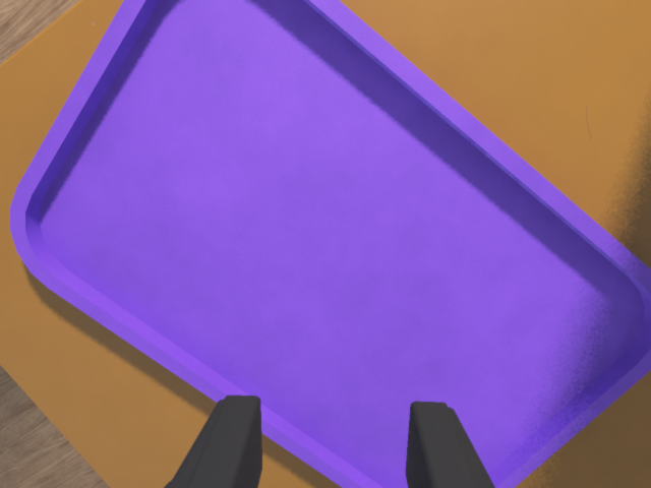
The Euclidean distance from the spot at pixel (292,433) to the tray near (327,240) measures 113 millimetres.
Seen from the camera, the tray near (327,240) lies at a depth of 220 millimetres.
Depth-wise, the spot at pixel (292,433) exceeds the spot at pixel (486,191) by 34 millimetres.
The distance from the camera to the spot at pixel (470,165) comes out to 207 millimetres.
